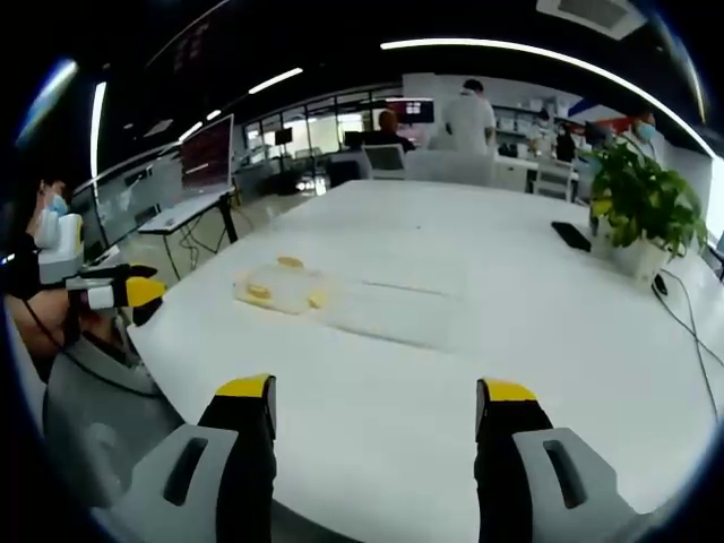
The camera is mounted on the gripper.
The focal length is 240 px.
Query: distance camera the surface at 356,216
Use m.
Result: approximately 0.69 meters
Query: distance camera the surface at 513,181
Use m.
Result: approximately 2.38 meters
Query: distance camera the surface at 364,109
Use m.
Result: approximately 4.60 meters
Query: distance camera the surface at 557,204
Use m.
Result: approximately 0.77 meters
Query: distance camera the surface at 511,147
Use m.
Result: approximately 3.99 meters
